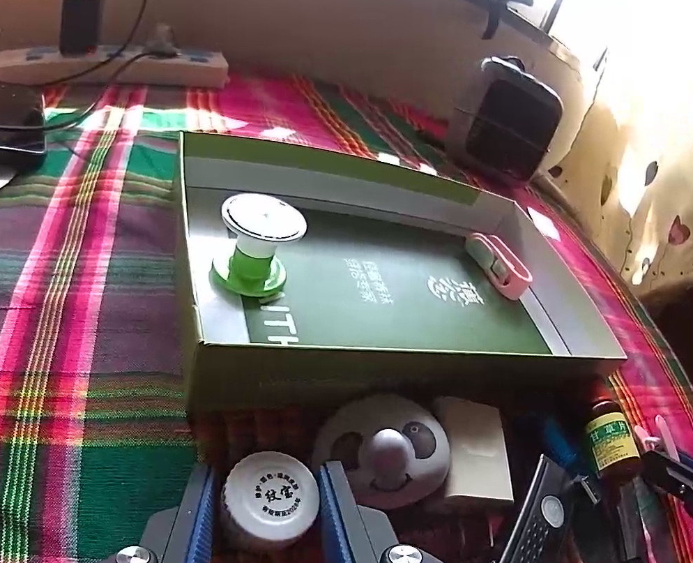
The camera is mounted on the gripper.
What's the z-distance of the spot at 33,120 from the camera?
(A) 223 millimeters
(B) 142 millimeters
(A) 223 millimeters
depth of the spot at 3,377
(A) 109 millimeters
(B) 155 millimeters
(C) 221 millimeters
(A) 109 millimeters
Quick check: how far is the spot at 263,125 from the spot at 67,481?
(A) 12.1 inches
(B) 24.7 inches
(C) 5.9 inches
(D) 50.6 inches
(A) 12.1 inches
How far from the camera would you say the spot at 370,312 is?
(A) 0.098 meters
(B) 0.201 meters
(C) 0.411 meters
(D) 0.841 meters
(B) 0.201 meters
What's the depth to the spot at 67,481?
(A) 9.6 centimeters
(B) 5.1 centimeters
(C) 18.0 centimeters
(A) 9.6 centimeters
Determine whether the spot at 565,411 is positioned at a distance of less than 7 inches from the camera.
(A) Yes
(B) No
(B) No
